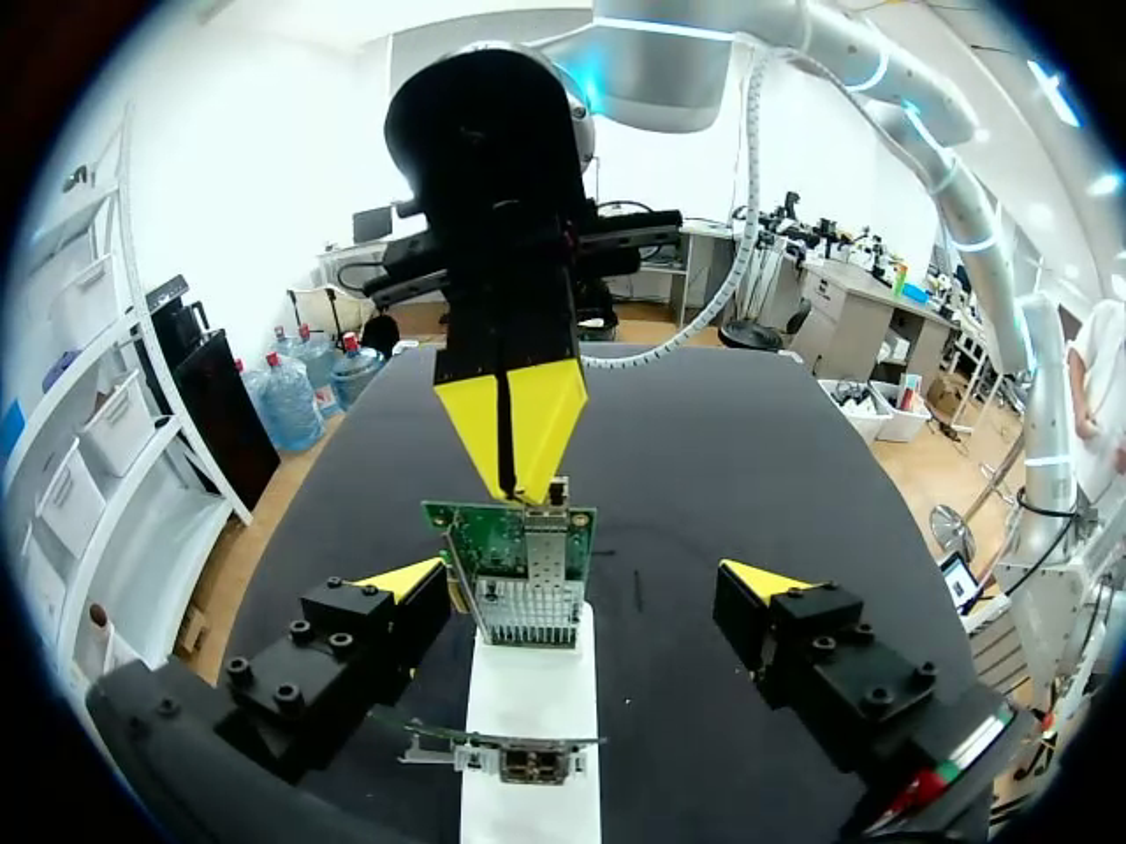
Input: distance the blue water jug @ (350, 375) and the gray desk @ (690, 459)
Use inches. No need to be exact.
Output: 56
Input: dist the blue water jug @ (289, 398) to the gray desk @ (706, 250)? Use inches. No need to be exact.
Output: 108
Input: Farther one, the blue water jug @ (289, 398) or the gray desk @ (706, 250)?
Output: gray desk
